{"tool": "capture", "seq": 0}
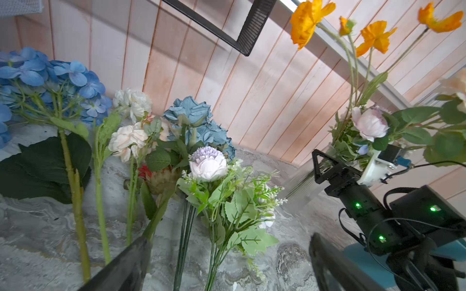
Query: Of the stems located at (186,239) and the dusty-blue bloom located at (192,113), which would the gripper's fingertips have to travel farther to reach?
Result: The dusty-blue bloom
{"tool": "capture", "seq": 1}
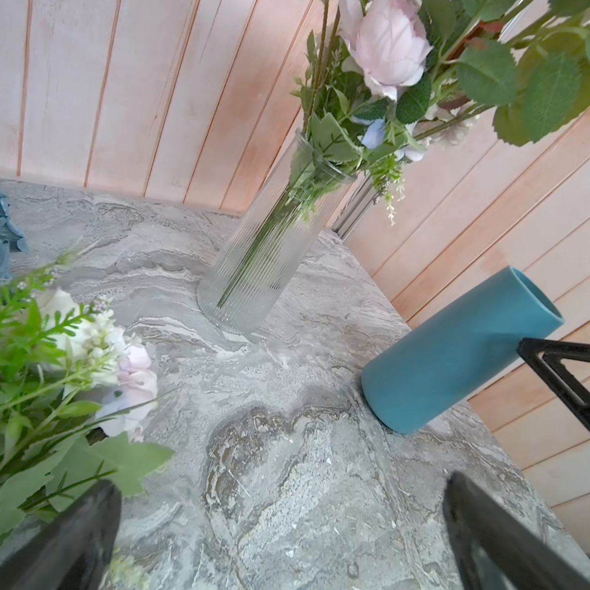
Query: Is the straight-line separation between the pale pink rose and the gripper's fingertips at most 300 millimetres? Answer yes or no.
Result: Yes
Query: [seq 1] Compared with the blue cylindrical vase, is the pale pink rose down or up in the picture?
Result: Up
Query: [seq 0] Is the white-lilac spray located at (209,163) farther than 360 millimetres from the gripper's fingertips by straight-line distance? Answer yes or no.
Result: No
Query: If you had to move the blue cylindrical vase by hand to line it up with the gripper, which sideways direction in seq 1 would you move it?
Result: Left
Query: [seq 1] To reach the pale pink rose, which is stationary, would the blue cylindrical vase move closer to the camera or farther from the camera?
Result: Closer
